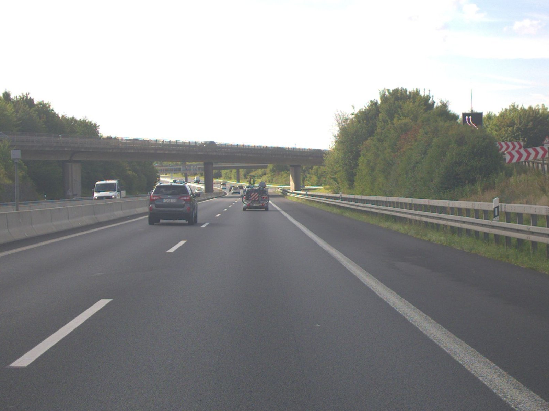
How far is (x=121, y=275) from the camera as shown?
65.5ft

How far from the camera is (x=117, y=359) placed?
1042cm

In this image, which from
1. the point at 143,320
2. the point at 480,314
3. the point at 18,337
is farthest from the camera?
the point at 480,314

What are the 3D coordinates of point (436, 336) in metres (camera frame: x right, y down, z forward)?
(1.68, 1.35, 12.17)

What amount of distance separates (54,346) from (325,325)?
3.20 metres

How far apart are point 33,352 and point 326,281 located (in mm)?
8721

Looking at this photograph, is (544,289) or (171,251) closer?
(544,289)

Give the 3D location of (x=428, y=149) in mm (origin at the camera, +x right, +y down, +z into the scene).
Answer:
(8859, -3189, 67654)

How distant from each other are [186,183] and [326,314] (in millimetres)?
32578

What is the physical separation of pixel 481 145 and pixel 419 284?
1558 inches

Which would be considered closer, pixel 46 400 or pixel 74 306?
pixel 46 400

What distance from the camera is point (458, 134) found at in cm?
6238

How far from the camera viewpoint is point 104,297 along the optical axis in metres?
16.3

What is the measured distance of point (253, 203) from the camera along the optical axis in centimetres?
7902

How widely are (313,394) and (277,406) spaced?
1.69 ft

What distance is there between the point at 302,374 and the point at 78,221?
109ft

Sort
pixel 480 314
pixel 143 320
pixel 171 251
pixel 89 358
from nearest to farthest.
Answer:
1. pixel 89 358
2. pixel 143 320
3. pixel 480 314
4. pixel 171 251

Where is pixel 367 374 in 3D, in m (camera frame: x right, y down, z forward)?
(0.76, 1.38, 9.65)

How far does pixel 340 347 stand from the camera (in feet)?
37.0

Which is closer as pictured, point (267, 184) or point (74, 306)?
point (74, 306)

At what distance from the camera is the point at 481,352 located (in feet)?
35.6

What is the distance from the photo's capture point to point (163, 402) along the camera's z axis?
831 centimetres

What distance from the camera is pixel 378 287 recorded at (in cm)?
1793
